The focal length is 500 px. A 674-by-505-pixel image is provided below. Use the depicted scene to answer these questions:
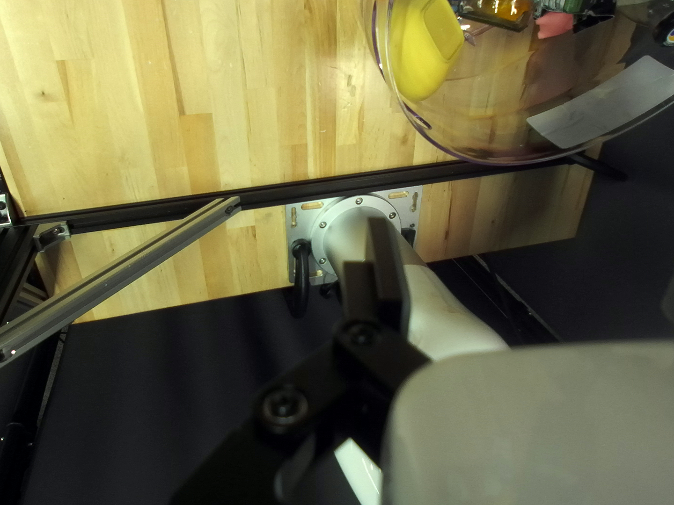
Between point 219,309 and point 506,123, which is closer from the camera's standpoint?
point 506,123

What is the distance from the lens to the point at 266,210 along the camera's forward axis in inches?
24.43

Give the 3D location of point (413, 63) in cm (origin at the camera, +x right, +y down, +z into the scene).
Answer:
(6.4, -15.9, 42.1)

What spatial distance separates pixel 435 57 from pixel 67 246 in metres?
0.449

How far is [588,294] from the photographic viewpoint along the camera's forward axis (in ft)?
2.587

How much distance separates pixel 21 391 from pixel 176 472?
29.6 centimetres

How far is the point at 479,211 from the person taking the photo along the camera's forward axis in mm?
719

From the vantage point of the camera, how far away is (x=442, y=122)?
24.49 inches

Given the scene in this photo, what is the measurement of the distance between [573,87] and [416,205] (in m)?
0.239

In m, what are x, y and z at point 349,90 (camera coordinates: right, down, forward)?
(0.015, -0.188, 0.574)

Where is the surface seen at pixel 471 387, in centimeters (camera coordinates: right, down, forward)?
(2.0, 2.0, 7.3)

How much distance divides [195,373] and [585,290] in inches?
25.51

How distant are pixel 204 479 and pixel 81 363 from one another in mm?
899

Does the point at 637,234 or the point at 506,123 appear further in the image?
the point at 637,234

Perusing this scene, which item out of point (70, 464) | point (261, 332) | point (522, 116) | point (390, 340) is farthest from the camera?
point (261, 332)

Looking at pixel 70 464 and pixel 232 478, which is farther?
pixel 70 464

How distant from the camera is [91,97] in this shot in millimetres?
494

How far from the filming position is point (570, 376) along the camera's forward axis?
7.5cm

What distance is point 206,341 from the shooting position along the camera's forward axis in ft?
2.970

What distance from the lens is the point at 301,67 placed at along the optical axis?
543mm

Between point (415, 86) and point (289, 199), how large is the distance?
0.763 feet

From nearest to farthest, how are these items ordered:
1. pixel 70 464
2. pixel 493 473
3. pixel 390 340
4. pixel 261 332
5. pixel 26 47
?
1. pixel 493 473
2. pixel 390 340
3. pixel 26 47
4. pixel 70 464
5. pixel 261 332

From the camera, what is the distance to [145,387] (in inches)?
32.00
